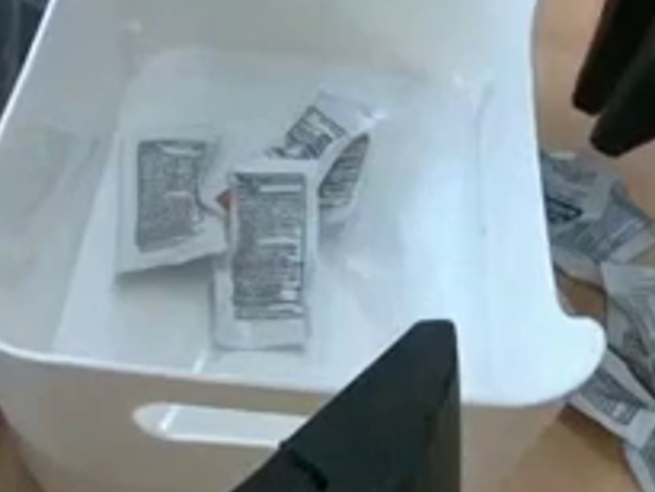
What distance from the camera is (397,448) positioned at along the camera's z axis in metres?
0.077

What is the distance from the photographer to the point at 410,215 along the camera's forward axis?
344mm

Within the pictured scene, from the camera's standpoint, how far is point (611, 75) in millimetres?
352

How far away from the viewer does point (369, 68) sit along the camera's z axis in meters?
0.382

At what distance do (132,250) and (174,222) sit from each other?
15mm

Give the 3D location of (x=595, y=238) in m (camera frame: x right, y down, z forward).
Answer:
(0.092, -0.003, 0.346)

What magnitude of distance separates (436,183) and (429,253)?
0.031 m

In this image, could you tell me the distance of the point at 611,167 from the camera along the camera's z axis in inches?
14.72

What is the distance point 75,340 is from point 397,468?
0.238 m

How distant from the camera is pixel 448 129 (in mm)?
371

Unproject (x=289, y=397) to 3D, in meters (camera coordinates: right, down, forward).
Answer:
(-0.007, 0.030, 0.210)

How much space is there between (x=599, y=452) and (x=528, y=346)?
0.062 metres

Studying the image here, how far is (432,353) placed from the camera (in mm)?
99

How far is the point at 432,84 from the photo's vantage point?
38.0cm

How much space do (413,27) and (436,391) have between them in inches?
11.66

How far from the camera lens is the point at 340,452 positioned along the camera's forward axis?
7.7cm

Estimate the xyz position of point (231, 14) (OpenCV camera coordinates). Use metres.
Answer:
(-0.032, -0.082, 0.371)

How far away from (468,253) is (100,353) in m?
0.117
